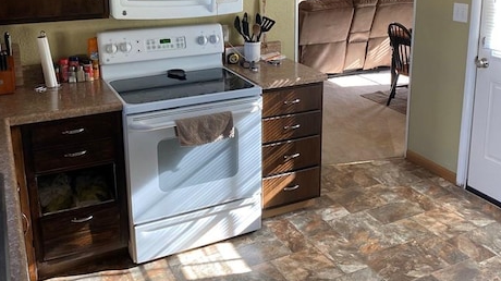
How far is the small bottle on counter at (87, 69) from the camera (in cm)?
278.3
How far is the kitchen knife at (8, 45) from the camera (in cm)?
254.4
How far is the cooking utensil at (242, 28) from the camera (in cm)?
327.9
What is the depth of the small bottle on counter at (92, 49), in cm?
282.2
